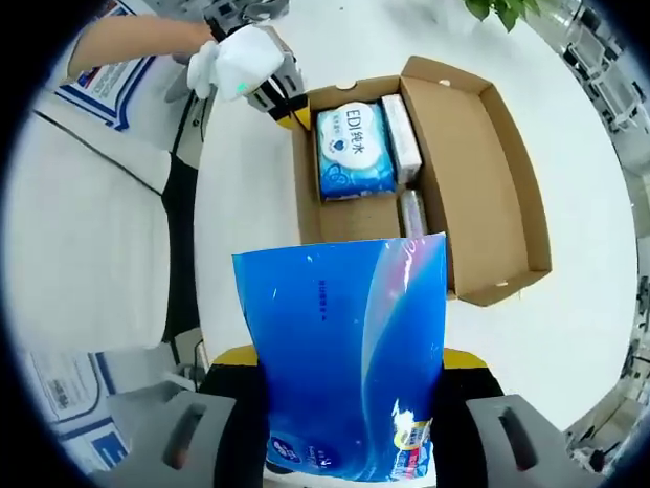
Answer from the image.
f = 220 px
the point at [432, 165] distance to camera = 203 millimeters.
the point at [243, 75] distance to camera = 151 millimeters.
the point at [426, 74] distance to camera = 212 millimeters.
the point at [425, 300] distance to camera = 72 millimeters.
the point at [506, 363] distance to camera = 229 millimeters.
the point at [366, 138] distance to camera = 251 millimeters.
